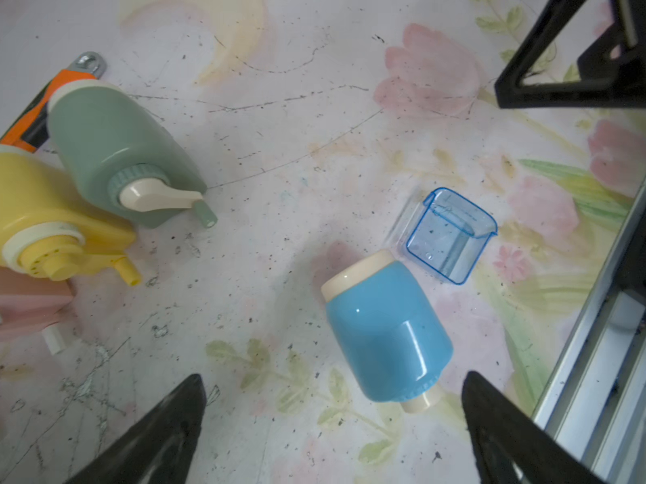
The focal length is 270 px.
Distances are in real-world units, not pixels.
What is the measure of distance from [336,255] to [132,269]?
0.157m

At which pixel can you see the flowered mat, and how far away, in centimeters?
[287, 125], 25.4 centimeters

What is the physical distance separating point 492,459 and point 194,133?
29.0 centimetres

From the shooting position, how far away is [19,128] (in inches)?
9.69

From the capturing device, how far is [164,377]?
21.7 centimetres

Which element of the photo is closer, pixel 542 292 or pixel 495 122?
pixel 542 292

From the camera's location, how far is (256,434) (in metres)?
0.208

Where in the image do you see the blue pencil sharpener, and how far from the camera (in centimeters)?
(384,335), 13.8 centimeters

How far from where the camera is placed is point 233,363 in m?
0.217

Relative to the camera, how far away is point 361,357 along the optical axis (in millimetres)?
144

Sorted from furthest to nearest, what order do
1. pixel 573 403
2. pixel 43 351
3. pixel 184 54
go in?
pixel 184 54 → pixel 43 351 → pixel 573 403

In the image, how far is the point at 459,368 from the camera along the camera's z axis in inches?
8.26

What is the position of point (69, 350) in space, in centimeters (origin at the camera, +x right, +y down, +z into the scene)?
(-19.9, 8.0, 22.4)

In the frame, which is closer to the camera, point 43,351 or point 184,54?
point 43,351

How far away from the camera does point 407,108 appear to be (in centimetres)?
25.3

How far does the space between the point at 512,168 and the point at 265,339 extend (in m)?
0.257

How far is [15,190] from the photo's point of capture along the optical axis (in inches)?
6.47

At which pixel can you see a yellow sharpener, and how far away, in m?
[22,210], 0.161 m

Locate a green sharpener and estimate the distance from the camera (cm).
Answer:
(119, 146), 16.4 cm

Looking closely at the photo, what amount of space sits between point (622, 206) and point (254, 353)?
13.30 inches

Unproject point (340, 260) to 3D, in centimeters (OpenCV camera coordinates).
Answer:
(1.5, 1.4, 22.9)
